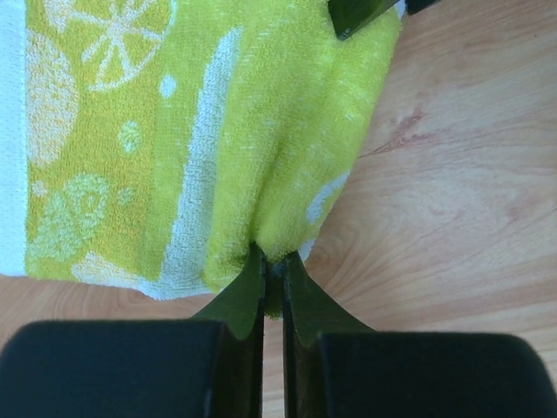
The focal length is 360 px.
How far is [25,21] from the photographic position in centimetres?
14.0

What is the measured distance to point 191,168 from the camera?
0.137m

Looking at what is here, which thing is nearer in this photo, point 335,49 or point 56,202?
point 335,49

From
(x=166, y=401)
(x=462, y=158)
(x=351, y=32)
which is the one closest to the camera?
(x=166, y=401)

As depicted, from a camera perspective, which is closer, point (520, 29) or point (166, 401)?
point (166, 401)

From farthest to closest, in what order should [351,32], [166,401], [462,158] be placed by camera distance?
[462,158], [351,32], [166,401]

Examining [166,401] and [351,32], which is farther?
[351,32]

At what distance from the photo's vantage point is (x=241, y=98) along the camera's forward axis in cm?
12.5

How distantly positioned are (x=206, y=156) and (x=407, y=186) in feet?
0.261

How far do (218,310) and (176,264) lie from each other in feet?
0.217

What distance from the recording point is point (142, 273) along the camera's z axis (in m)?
0.144

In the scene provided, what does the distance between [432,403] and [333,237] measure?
0.401 ft

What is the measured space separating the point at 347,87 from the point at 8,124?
0.136m

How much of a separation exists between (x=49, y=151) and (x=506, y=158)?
17.9 cm

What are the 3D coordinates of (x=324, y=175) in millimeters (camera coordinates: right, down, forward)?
(16, -12, 125)

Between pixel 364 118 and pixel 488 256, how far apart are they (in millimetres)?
75

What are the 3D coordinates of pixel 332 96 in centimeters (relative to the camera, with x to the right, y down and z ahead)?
(1.9, -3.9, 12.4)

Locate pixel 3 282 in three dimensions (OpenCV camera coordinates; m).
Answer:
(-0.145, 0.039, 0.186)

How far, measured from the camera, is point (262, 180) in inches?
4.93

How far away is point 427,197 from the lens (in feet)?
0.463

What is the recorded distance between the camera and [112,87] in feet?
0.457

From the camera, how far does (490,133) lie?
0.133 meters

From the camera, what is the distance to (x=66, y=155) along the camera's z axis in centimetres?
14.3
